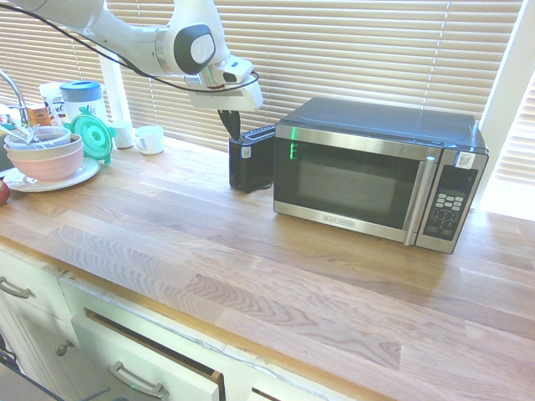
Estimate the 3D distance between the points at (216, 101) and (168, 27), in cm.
21.8
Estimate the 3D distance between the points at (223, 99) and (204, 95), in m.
0.055
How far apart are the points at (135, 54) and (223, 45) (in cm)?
17.9
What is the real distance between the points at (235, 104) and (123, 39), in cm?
26.3
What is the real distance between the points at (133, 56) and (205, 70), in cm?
14.5
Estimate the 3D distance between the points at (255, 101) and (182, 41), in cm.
20.6
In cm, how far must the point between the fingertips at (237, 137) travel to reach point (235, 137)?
1.1
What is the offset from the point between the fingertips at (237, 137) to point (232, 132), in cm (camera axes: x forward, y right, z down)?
-2.0, -1.1, -0.9
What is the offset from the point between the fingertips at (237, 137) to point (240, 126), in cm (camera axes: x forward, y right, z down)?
-2.4, 0.9, -2.4
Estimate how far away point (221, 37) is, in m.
0.686
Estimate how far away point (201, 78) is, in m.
0.737
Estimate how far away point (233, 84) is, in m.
0.728
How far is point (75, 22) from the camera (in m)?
0.451
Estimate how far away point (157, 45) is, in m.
0.609
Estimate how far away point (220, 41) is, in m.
0.687
